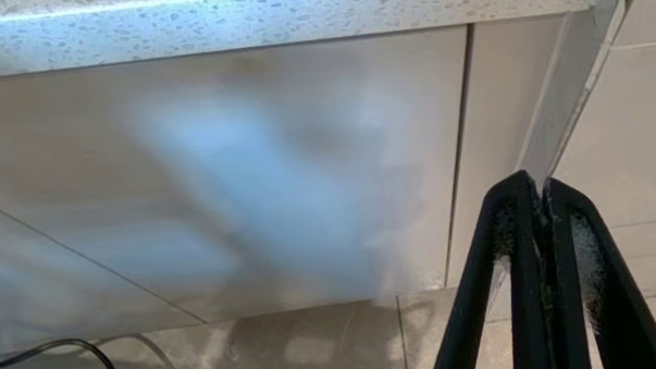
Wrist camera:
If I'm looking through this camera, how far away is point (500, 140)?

52.7 centimeters.

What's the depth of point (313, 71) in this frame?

40.9 centimeters.

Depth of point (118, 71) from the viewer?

39.8 centimeters.

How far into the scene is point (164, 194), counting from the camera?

58.5 centimeters.

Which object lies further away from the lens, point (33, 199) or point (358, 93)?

Point (33, 199).

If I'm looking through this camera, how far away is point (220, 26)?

32.7 centimeters.

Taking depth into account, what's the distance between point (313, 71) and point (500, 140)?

18.4 centimeters.

